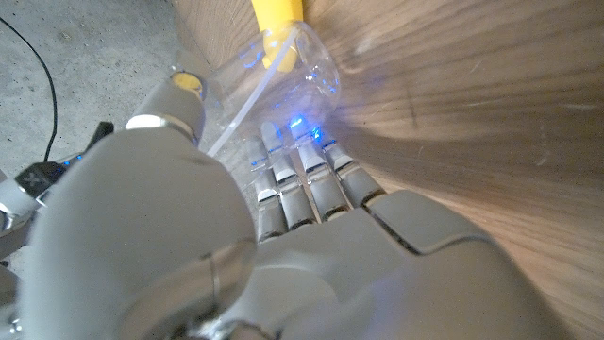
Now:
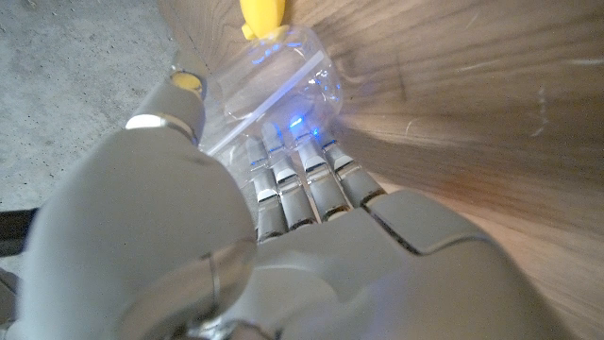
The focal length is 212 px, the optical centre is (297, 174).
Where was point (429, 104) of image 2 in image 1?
[439, 132]
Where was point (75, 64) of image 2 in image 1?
[102, 88]
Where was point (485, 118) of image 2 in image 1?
[492, 148]
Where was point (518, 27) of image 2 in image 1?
[516, 75]
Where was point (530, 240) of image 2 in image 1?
[544, 260]
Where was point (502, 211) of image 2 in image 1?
[515, 231]
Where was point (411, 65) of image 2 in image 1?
[421, 99]
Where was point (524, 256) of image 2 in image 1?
[539, 275]
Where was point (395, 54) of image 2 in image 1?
[406, 88]
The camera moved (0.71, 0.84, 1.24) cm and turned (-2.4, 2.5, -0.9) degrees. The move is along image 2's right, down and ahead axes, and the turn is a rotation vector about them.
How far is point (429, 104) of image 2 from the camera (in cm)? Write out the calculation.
Match in image 1: (439, 132)
Lens distortion: small
Without the rotation = (439, 132) rotated by (2.4, -2.5, 0.9) degrees = (428, 126)
Parallax in y = 126 − 104 = 22 px
Pixels from centre = 126 − 174 = -48 px
Depth = (focal length × move down − pixels from centre × move ahead) ÷ parallax = (212 × 0.84 − (-48) × 1.24) ÷ 22 = (178.08 − (-59.52)) ÷ 22 = 237.6 ÷ 22 = 10.8 cm
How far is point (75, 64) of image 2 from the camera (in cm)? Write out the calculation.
Match in image 1: (102, 88)
Lens distortion: small, but non-square pixels can throw off triangulation
Depth ≈ 60.1 cm
